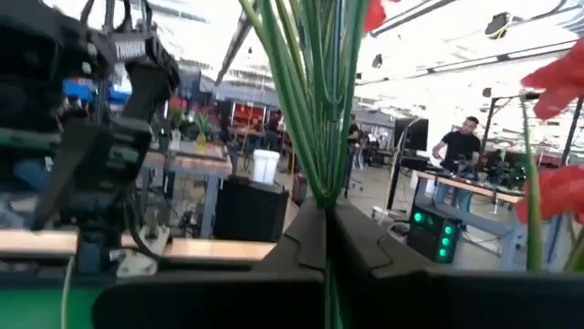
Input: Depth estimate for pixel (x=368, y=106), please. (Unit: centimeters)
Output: 510.4 centimeters
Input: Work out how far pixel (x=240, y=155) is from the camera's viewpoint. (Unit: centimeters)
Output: 485.9 centimeters
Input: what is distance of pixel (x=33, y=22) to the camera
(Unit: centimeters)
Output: 22.4 centimeters
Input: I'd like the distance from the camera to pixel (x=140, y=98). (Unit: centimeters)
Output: 47.5 centimeters
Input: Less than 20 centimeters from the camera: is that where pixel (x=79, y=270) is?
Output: No
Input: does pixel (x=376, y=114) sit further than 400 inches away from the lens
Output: No
